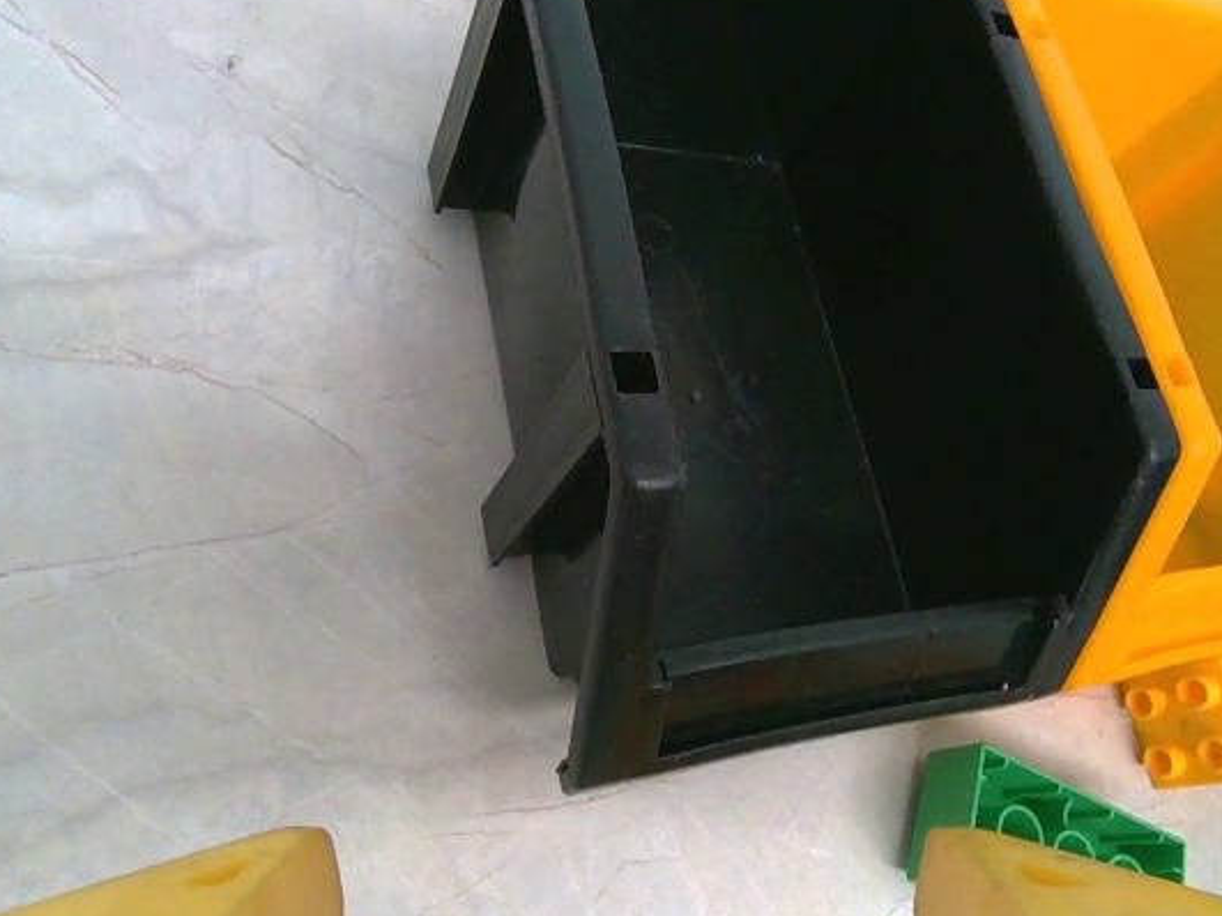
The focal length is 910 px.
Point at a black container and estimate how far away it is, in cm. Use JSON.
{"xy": [848, 443], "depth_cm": 24.6}
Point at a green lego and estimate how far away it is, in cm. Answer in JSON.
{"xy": [974, 788], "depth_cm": 20.0}
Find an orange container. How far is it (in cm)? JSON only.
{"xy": [1204, 150], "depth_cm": 27.6}
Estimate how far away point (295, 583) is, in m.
0.182
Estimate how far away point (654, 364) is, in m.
0.134
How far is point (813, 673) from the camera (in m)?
0.173
